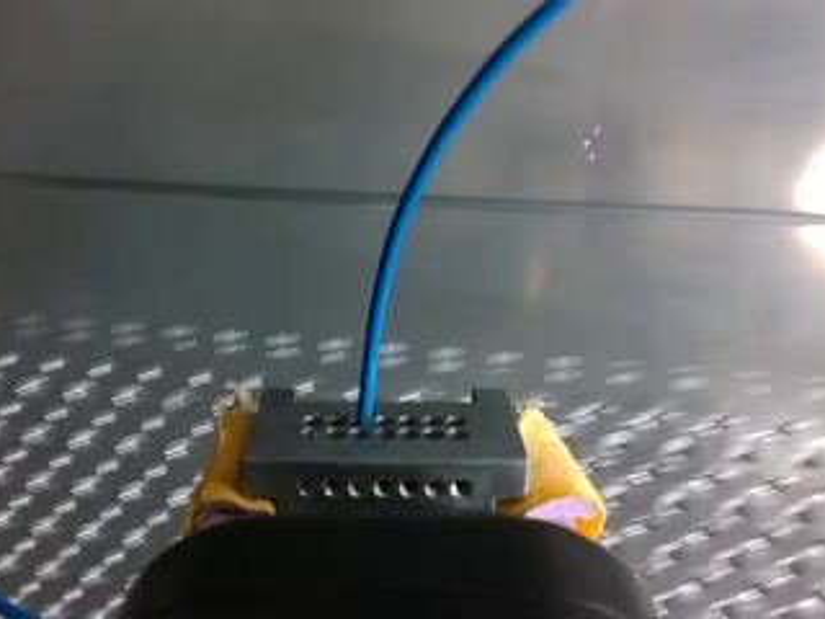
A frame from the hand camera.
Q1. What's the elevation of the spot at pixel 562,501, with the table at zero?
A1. About 6.1 in.

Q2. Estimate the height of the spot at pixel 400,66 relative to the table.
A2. About 0.0 in.

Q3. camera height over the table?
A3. About 10.3 in.

